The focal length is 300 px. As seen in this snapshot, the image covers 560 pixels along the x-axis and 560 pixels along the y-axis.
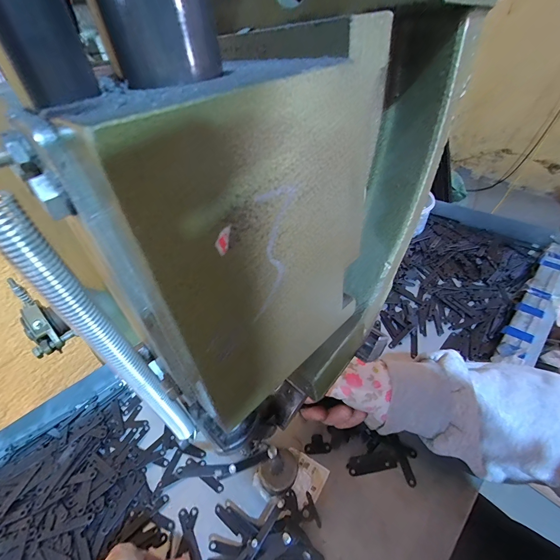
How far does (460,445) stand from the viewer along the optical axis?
0.865 ft

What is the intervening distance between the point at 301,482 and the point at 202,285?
1.006 feet

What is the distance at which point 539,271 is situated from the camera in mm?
486

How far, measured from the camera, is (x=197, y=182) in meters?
0.070

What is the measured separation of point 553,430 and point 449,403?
9.0cm

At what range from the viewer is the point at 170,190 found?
6.6 centimetres

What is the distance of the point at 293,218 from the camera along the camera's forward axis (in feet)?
0.324

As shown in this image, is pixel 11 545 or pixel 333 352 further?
pixel 11 545

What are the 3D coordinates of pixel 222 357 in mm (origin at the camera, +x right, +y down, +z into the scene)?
(-19, 26, 103)

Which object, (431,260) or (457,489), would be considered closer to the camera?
(457,489)

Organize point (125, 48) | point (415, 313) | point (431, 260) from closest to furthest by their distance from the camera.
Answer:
1. point (125, 48)
2. point (415, 313)
3. point (431, 260)

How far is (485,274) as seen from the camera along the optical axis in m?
0.508

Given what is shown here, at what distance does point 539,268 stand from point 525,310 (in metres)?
0.120

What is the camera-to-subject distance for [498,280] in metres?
0.499

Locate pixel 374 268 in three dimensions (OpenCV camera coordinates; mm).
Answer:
(56, -7, 180)

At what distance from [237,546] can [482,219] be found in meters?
0.673

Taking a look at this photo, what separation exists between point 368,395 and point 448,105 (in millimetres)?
233

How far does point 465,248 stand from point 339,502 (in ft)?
1.582

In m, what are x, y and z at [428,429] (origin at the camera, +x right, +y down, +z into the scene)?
(0.143, 0.144, 0.290)

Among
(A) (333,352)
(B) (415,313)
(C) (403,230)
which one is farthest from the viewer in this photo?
(B) (415,313)

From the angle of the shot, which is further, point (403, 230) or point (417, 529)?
point (417, 529)

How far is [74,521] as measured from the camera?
0.292 metres

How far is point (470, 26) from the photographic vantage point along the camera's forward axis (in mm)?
125
